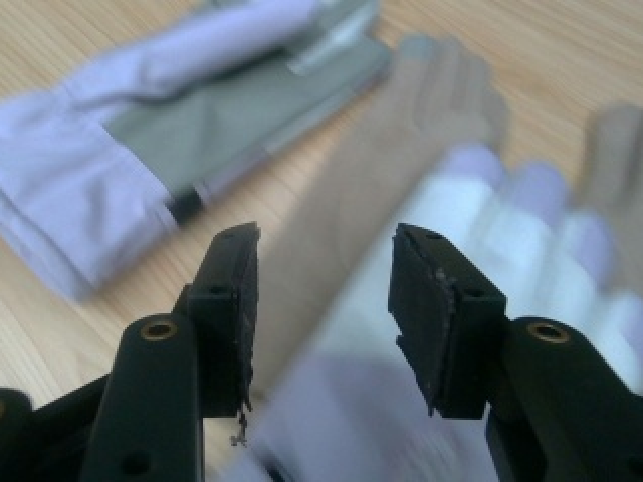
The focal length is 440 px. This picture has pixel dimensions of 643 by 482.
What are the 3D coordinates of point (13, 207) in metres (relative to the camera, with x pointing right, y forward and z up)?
(-0.125, 0.165, 0.013)

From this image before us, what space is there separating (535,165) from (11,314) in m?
0.245

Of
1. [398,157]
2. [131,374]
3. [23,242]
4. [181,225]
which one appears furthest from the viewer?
[398,157]

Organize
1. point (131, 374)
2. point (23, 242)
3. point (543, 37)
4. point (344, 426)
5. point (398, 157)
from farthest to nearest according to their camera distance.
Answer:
point (543, 37) → point (398, 157) → point (23, 242) → point (344, 426) → point (131, 374)

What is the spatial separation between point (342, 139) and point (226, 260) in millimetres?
168

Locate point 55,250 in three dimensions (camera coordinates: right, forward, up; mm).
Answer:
(-105, 162, -4)

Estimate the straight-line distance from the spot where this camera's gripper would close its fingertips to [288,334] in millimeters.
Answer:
87

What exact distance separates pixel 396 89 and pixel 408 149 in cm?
4.2

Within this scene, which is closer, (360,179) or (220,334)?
(220,334)

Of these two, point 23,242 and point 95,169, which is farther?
point 95,169

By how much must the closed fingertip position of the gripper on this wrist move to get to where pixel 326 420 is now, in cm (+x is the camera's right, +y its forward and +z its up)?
(0.3, 2.7, -4.9)

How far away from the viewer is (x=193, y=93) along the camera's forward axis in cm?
22.3

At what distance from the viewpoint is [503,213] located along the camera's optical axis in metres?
0.179

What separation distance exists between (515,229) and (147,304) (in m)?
0.158

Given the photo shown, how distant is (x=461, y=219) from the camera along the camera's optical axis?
174 mm

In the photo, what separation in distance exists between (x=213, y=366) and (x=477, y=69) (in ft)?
0.815

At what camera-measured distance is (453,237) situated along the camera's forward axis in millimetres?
169

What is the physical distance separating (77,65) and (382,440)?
0.264 metres

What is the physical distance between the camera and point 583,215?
7.81 inches

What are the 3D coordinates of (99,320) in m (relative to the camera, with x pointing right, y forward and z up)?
(-0.100, 0.187, -0.036)

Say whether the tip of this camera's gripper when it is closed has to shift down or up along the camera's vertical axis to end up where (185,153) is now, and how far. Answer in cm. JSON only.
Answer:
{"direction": "up", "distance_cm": 5.1}

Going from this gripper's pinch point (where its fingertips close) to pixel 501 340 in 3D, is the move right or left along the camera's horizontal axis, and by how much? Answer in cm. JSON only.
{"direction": "right", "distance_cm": 3.1}

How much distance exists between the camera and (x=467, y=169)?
0.614 ft

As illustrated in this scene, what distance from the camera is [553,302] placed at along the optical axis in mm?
165

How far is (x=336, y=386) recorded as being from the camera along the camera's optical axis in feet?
0.473

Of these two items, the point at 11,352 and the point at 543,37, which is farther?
the point at 543,37

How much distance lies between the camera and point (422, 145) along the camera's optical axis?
227mm
